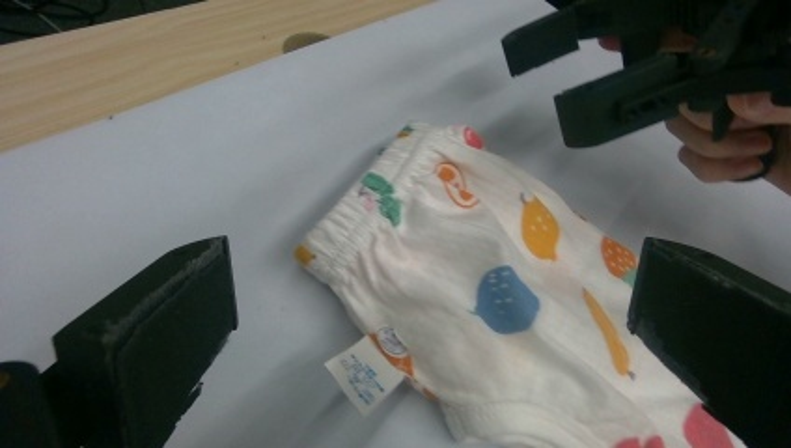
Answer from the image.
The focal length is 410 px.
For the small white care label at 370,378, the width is 2 centimetres.
